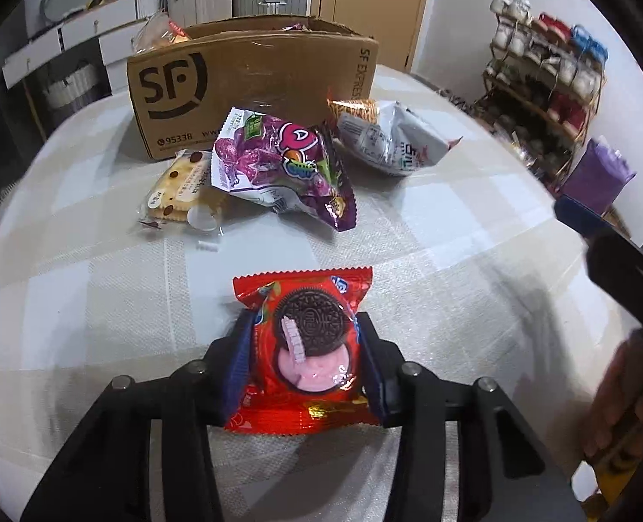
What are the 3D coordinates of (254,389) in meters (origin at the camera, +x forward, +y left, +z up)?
(0.093, 0.025, -0.051)

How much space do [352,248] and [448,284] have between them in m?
0.07

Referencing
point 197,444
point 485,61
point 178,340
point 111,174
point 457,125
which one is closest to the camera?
point 197,444

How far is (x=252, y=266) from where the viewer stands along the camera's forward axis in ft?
0.54

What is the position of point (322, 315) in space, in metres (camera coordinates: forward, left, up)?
(0.102, -0.001, -0.021)

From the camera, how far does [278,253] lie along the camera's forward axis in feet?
0.57

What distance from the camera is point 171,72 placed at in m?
0.14

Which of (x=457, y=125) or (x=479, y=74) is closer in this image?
(x=457, y=125)

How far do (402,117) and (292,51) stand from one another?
10.8 centimetres

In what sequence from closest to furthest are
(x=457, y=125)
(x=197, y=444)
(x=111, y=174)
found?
(x=197, y=444) → (x=111, y=174) → (x=457, y=125)

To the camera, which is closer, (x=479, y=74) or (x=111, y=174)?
(x=111, y=174)

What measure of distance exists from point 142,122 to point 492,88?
2161 millimetres

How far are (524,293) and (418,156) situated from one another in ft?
0.50

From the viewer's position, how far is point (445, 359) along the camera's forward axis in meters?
0.14

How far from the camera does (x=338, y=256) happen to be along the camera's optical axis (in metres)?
0.18

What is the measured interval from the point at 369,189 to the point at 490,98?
2028 mm

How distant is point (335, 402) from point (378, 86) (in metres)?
0.48

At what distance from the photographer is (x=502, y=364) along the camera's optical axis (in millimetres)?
144

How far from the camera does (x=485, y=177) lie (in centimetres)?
27.3

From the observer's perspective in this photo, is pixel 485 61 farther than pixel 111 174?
Yes

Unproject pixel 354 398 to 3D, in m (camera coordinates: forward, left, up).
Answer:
(0.094, -0.014, -0.054)

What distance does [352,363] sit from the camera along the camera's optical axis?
0.10 metres

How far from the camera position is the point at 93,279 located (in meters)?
0.14
